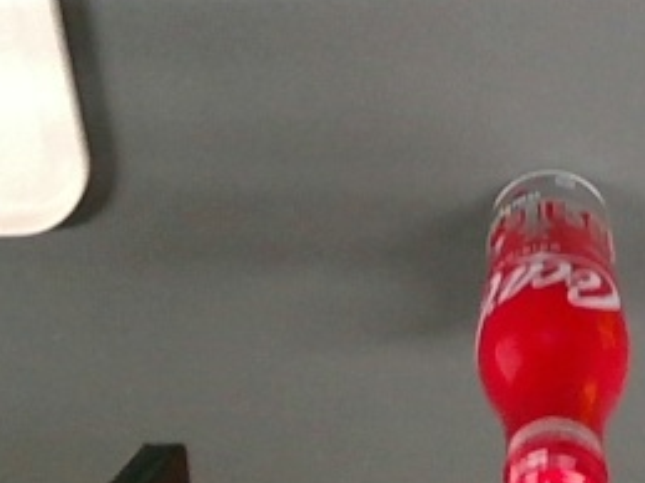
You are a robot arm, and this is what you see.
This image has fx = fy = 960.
Point to the coke bottle, then give the depth in millimeters.
=> 554,359, 284 mm
i need the depth for the spot at 3,28
Reply in plain English.
=> 422 mm.
How far into the scene is the spot at 312,456, counting from the camera? Reply in plain English.
=> It's roughly 488 mm from the lens.
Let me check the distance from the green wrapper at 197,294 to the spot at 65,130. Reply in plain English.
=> I don't see a green wrapper.
